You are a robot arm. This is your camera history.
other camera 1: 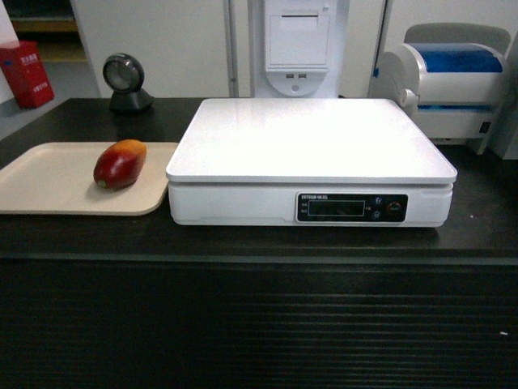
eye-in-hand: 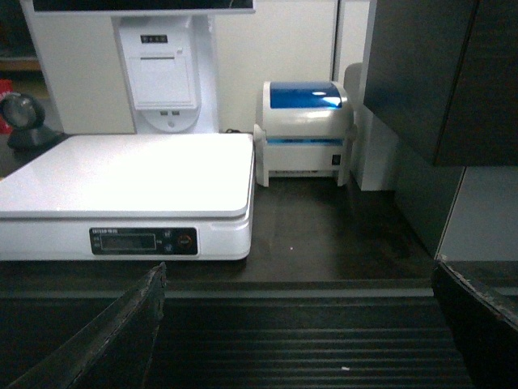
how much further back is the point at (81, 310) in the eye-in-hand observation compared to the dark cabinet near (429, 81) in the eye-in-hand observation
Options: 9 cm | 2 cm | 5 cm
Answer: 9 cm
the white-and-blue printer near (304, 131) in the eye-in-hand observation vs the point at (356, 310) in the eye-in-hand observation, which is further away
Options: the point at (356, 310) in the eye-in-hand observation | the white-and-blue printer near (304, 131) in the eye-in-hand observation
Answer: the white-and-blue printer near (304, 131) in the eye-in-hand observation
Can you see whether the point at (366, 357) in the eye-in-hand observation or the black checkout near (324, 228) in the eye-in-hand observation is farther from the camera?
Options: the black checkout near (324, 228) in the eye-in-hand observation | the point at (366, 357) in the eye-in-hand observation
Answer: the black checkout near (324, 228) in the eye-in-hand observation
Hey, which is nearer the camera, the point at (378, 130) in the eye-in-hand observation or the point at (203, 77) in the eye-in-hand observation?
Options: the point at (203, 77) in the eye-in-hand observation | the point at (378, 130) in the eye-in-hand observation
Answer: the point at (378, 130) in the eye-in-hand observation
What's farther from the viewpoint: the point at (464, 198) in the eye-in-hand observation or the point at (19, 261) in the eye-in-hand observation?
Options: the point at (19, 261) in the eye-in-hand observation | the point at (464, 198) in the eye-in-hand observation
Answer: the point at (19, 261) in the eye-in-hand observation
